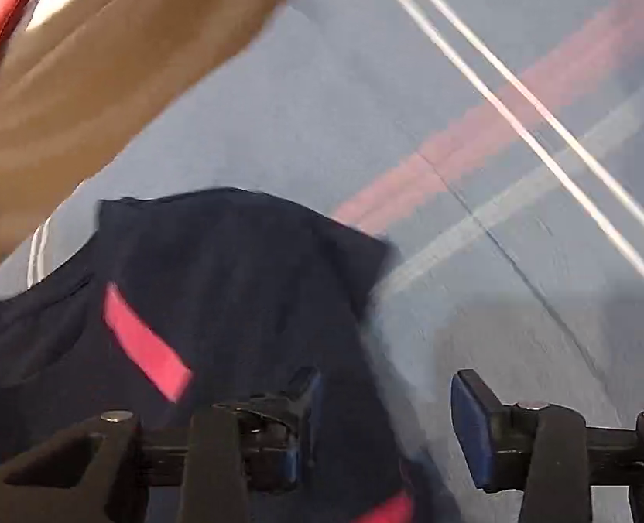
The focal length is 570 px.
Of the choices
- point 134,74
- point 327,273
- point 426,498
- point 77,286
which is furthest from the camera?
point 134,74

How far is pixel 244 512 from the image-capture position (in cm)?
6.6

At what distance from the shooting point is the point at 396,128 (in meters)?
0.250

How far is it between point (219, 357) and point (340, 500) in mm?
80

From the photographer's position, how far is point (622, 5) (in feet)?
0.669

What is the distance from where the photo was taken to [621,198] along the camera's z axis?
183mm

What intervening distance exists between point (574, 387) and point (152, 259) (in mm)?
201

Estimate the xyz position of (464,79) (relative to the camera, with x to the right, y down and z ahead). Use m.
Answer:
(0.061, -0.081, 0.241)

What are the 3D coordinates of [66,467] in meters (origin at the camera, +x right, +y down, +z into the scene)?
(-0.040, 0.032, 0.079)

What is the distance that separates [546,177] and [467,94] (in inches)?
2.26

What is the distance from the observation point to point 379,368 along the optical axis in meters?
0.207

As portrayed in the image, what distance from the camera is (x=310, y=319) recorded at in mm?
220

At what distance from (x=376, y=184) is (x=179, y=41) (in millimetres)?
859

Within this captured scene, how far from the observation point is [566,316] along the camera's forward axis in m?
0.179

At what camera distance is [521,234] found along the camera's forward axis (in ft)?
0.654

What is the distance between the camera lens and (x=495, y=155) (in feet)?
0.715

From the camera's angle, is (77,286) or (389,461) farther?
(77,286)

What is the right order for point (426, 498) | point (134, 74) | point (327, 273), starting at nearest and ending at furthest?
point (426, 498) → point (327, 273) → point (134, 74)

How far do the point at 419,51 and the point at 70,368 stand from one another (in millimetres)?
240

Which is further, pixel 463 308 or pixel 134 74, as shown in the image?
pixel 134 74

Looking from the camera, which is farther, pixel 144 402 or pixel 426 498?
pixel 144 402

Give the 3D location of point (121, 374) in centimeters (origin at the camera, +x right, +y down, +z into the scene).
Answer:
(-9.7, 5.4, 26.4)

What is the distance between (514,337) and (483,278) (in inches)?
1.01
